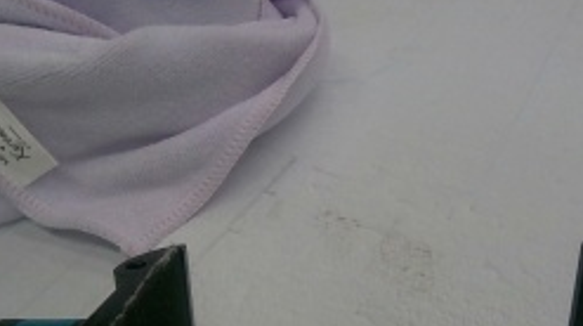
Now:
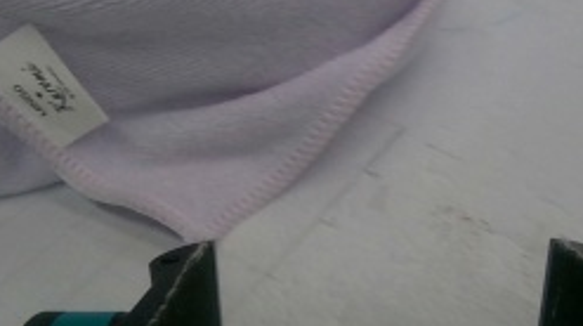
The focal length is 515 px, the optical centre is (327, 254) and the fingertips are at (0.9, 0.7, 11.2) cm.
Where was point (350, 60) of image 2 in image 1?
[243, 107]
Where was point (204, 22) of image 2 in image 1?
[127, 85]
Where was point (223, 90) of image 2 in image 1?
[146, 136]
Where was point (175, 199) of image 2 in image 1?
[113, 220]
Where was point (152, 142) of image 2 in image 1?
[94, 180]
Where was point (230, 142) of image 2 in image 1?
[155, 175]
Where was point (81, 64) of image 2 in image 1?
[35, 124]
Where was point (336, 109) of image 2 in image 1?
[235, 144]
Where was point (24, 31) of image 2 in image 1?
out of view
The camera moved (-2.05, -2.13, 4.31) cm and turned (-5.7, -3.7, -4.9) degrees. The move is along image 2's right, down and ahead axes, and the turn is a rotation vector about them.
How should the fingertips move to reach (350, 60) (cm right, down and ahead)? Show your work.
In image 1: (243, 107)
Lens distortion: small
With the camera's turn undone = (243, 107) rotated by (5.7, 3.7, 4.9) degrees = (290, 46)
Disparity in x = 290 − 350 = -60 px
Pixels from centre = 290 − 327 = -37 px
Depth = (focal length × move right − pixels from centre × move ahead) ÷ disparity = (515 × (-2.05) − (-37) × 4.31) ÷ (-60) = (-1055.75 − (-159.47)) ÷ (-60) = -896.28 ÷ (-60) = 14.9 cm
Right of the camera = (x − centre x) × depth ÷ focal length = (350 − 327) × 14.9 ÷ 515 = 0.7 cm
Down from the camera = (y − centre y) × depth ÷ focal length = (60 − 254) × 14.9 ÷ 515 = -5.6 cm
Offset = (right, down, depth) − fingertips = (0.7, -5.6, 14.9) − (0.9, 0.7, 11.2) = (-0.2, -6.3, 3.7) cm
Would the fingertips close on that exact spot? no
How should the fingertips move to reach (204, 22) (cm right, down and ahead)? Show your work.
In image 1: (127, 85)
Lens distortion: small
With the camera's turn undone = (127, 85) rotated by (5.7, 3.7, 4.9) degrees = (175, 15)
Disparity in x = 175 − 204 = -29 px
Pixels from centre = 175 − 327 = -152 px
Depth = (focal length × move right − pixels from centre × move ahead) ÷ disparity = (515 × (-2.05) − (-152) × 4.31) ÷ (-29) = (-1055.75 − (-655.12)) ÷ (-29) = -400.63 ÷ (-29) = 13.8 cm
Right of the camera = (x − centre x) × depth ÷ focal length = (204 − 327) × 13.8 ÷ 515 = -3.3 cm
Down from the camera = (y − centre y) × depth ÷ focal length = (22 − 254) × 13.8 ÷ 515 = -6.2 cm
Offset = (right, down, depth) − fingertips = (-3.3, -6.2, 13.8) − (0.9, 0.7, 11.2) = (-4.2, -6.9, 2.6) cm
Would the fingertips close on that exact spot? no
